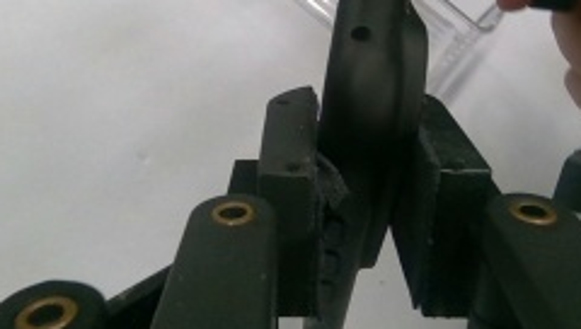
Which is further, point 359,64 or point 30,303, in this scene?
point 359,64

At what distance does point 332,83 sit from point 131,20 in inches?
9.54

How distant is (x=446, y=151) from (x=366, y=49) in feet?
0.069

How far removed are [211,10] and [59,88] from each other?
0.348ft

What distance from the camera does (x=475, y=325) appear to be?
80 mm

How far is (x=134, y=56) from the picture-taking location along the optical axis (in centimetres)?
28.8

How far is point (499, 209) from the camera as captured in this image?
0.073 m

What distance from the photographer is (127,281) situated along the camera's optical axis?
236 mm

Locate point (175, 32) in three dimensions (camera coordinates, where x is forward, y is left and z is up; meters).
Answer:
(0.305, 0.067, 0.078)

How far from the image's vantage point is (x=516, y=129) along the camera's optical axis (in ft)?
1.238

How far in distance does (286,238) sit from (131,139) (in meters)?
0.202

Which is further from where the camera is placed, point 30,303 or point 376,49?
point 376,49

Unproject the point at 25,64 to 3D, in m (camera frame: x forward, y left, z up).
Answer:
(0.263, 0.134, 0.051)

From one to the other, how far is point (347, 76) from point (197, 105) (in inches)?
8.37

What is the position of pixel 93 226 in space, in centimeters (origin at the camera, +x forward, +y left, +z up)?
(24.1, 8.9, -2.8)

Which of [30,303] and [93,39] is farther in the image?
[93,39]

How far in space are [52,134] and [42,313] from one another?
0.694ft

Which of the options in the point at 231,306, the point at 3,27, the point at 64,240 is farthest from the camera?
the point at 3,27

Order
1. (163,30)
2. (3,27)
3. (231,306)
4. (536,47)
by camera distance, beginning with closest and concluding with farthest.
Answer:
1. (231,306)
2. (3,27)
3. (163,30)
4. (536,47)

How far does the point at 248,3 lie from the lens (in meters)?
0.336

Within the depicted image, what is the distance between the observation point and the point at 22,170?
240 millimetres

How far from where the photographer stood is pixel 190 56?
301 mm

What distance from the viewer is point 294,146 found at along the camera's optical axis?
88mm
